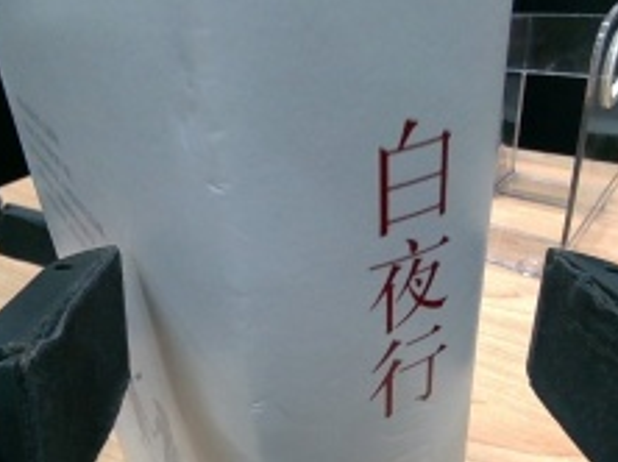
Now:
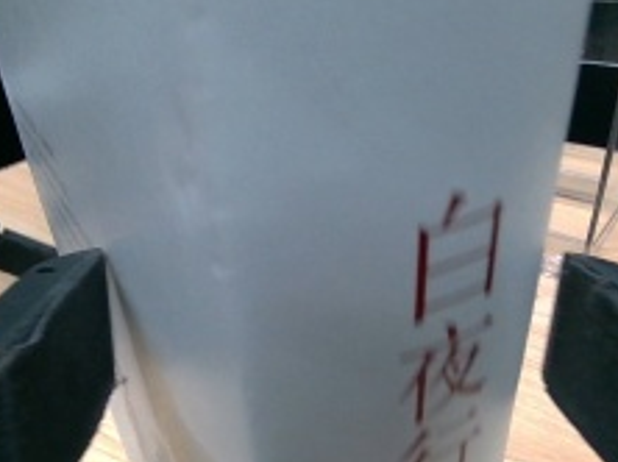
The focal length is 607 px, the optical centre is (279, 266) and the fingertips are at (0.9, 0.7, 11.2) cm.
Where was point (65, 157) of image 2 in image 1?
[69, 136]
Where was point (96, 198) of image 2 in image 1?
[103, 168]
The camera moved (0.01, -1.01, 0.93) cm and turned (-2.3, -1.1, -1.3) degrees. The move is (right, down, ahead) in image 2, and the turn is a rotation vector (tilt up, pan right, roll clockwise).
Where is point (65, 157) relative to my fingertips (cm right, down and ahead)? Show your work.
Match in image 1: (69, 136)
Lens distortion: small
With the camera's turn undone = (69, 136) rotated by (2.3, 1.1, 1.3) degrees = (83, 107)
Parallax in y = 107 - 157 = -50 px
Pixels from centre = 107 - 266 = -159 px
Depth = (focal length * move down - pixels from centre * move ahead) / parallax = (607 * (-1.01) - (-159) * 0.93) / (-50) = (-613.07 - (-147.87)) / (-50) = -465.2 / (-50) = 9.3 cm
Right of the camera = (x - centre x) * depth / focal length = (65 - 279) * 9.3 / 607 = -3.3 cm
Down from the camera = (y - centre y) * depth / focal length = (157 - 266) * 9.3 / 607 = -1.7 cm
From the fingertips = (right, down, depth) - fingertips = (-3.3, -1.7, 9.3) - (0.9, 0.7, 11.2) = (-4.2, -2.4, -1.9) cm
Between the fingers? no
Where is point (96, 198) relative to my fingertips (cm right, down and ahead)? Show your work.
Match in image 1: (103, 168)
Lens distortion: small
With the camera's turn undone = (103, 168) rotated by (2.3, 1.1, 1.3) degrees = (117, 140)
Parallax in y = 140 - 198 = -58 px
Pixels from centre = 140 - 266 = -126 px
Depth = (focal length * move down - pixels from centre * move ahead) / parallax = (607 * (-1.01) - (-126) * 0.93) / (-58) = (-613.07 - (-117.18)) / (-58) = -495.89 / (-58) = 8.5 cm
Right of the camera = (x - centre x) * depth / focal length = (96 - 279) * 8.5 / 607 = -2.6 cm
Down from the camera = (y - centre y) * depth / focal length = (198 - 266) * 8.5 / 607 = -1.0 cm
From the fingertips = (right, down, depth) - fingertips = (-2.6, -1.0, 8.5) - (0.9, 0.7, 11.2) = (-3.5, -1.7, -2.7) cm
Between the fingers? no
